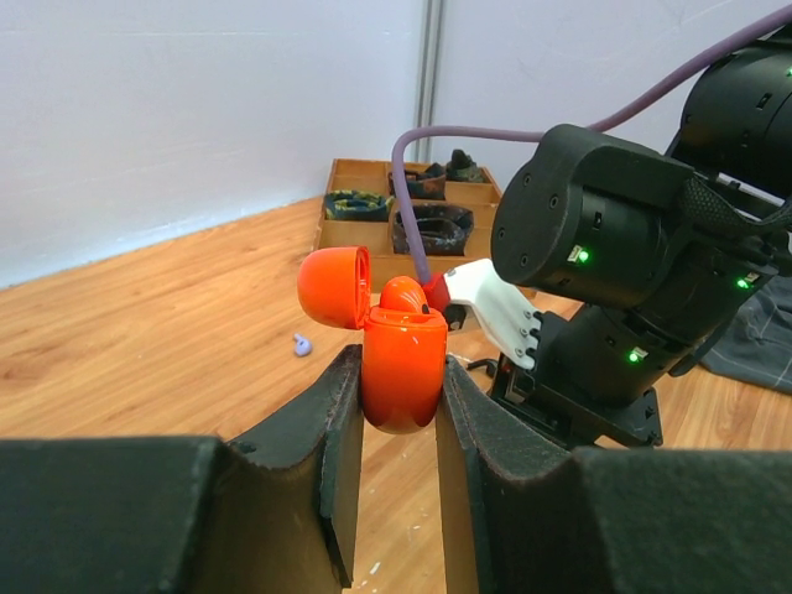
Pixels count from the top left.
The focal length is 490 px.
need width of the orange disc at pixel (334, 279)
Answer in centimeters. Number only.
1.7
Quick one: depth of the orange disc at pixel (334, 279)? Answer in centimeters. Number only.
11.3
